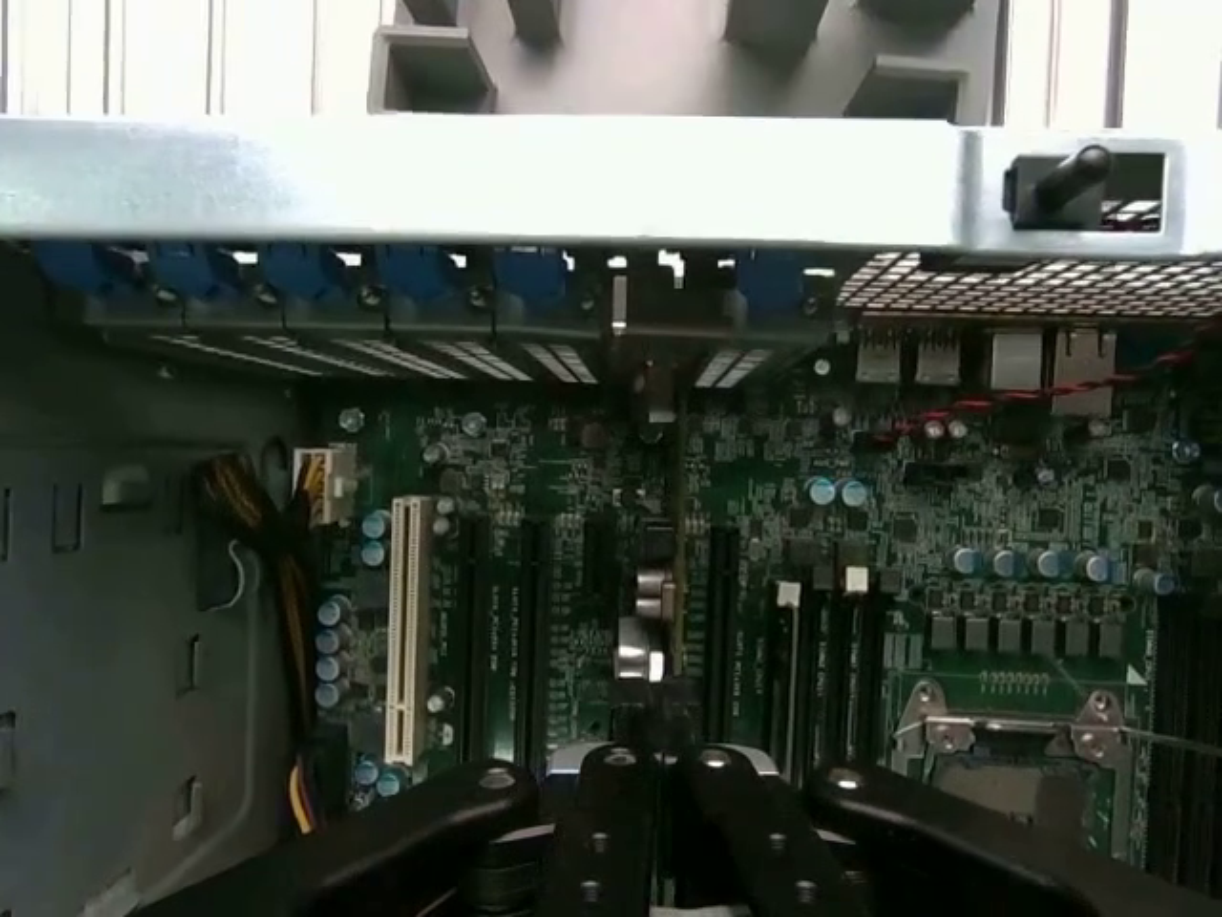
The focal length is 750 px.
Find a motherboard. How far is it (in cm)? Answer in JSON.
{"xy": [919, 587], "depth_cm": 24.4}
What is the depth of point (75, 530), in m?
0.156
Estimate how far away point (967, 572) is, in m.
0.237
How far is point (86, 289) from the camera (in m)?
0.140
